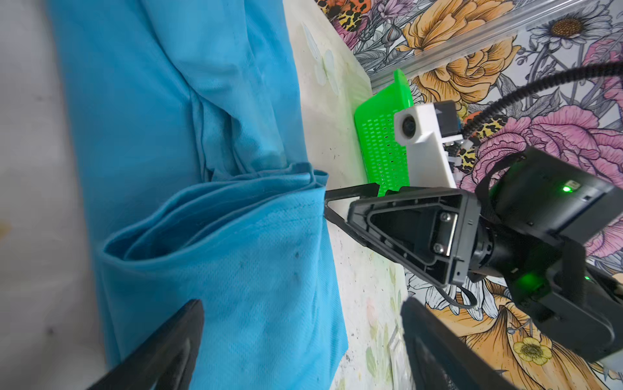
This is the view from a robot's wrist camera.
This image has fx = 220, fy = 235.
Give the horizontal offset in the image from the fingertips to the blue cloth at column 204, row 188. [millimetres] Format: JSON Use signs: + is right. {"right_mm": -50}
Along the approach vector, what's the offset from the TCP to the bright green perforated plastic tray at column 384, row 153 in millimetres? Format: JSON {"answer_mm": 329}
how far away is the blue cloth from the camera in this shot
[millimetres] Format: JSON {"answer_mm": 108}
